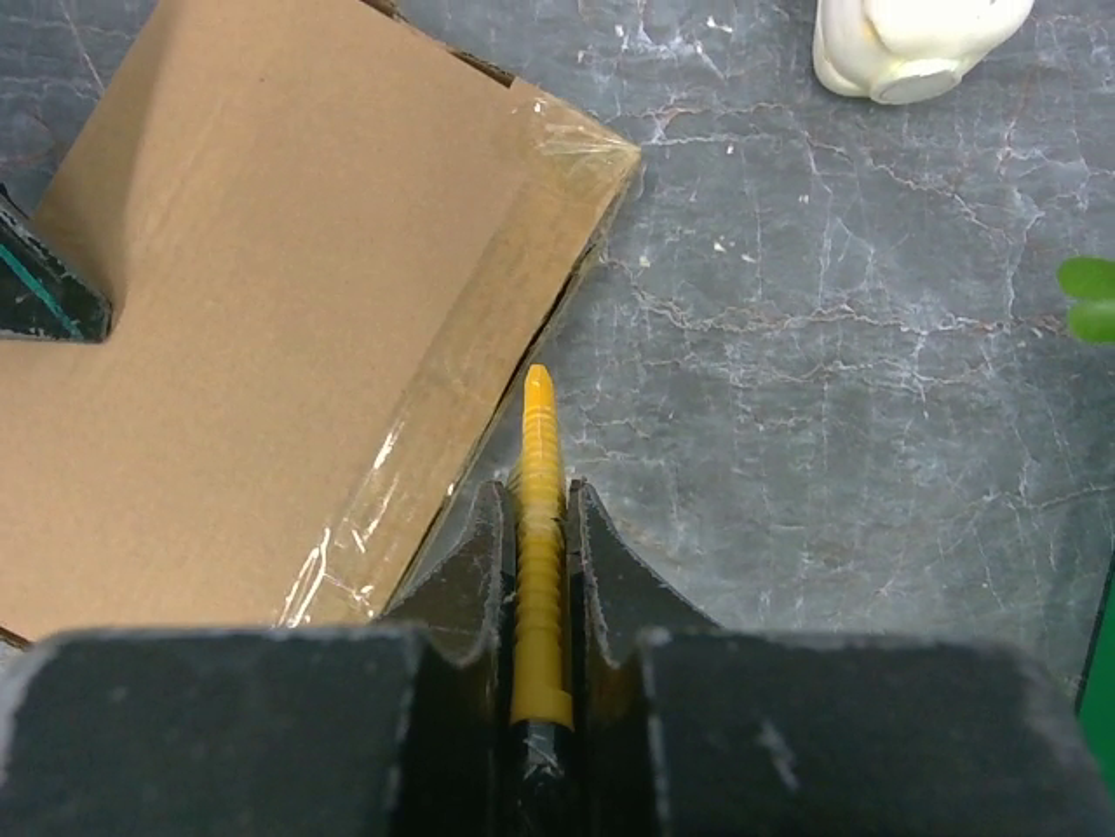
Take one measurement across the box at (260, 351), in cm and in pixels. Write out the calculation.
Actual size ~ 13.2 cm
Endpoints: (37, 220), (461, 469)
Size in the image = sqrt((461 - 37)**2 + (469 - 220)**2) = 492 px
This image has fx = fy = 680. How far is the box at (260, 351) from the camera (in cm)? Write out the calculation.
Distance = focal length * actual size / size in the image = 680 * 13.2 / 492 = 18.2 cm
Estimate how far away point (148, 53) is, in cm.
18.1
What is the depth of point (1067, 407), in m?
0.240
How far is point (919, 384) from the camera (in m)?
0.235
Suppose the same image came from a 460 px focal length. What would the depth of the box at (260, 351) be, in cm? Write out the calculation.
Distance = focal length * actual size / size in the image = 460 * 13.2 / 492 = 12.3 cm
